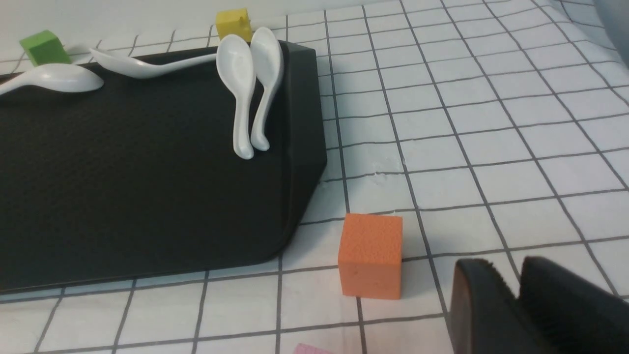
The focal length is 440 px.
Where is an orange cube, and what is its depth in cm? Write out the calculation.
Location: (371, 256)
Endpoints: (368, 298), (371, 214)
Apparent size = √((371 - 368)² + (298 - 214)²) = 84 px
Actual size ≈ 4.7 cm
Depth = focal length · actual size / apparent size = 440 · 4.7 / 84 = 24.6 cm
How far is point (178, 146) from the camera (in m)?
0.37
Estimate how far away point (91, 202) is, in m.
0.33
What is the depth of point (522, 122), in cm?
35.0
